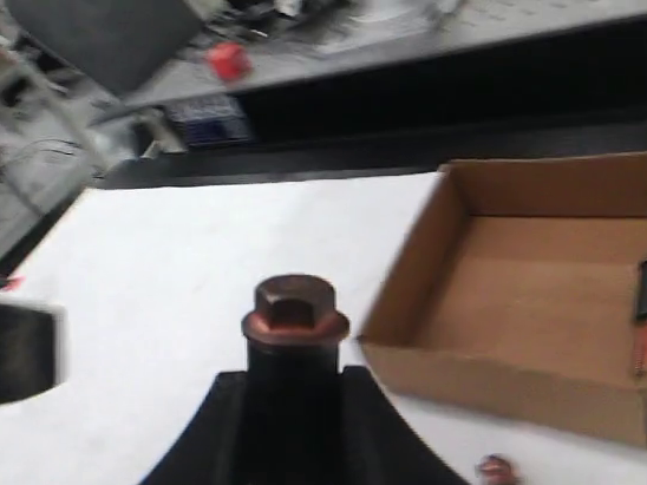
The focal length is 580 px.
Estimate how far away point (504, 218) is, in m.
0.418
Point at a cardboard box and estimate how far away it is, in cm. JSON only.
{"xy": [502, 313], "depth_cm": 36.2}
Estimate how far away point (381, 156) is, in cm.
55.2
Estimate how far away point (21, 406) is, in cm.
51.1
